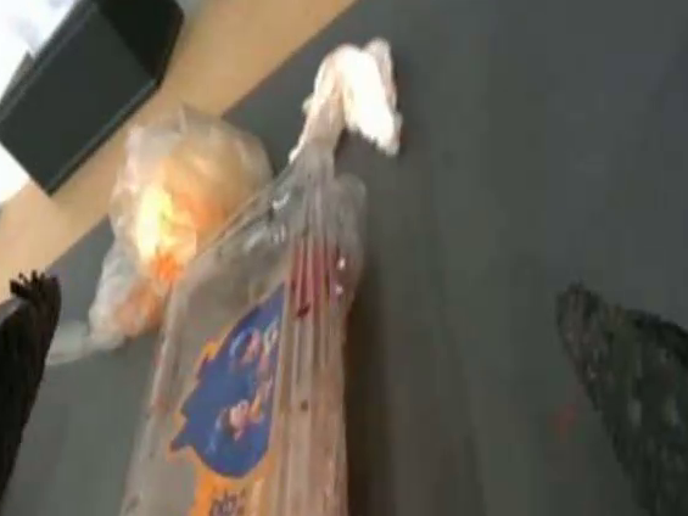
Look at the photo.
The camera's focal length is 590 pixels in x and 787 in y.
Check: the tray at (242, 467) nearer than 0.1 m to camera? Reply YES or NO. NO
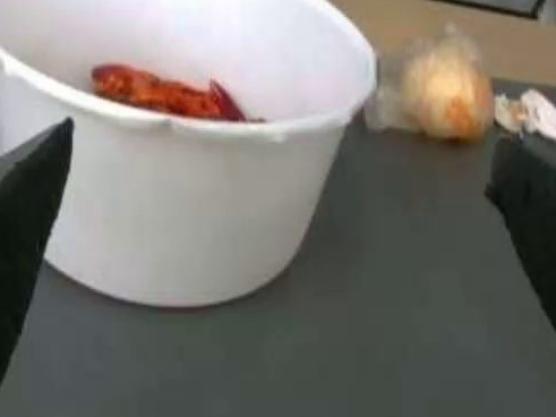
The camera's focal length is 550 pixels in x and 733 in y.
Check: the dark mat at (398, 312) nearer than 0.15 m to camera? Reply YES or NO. NO
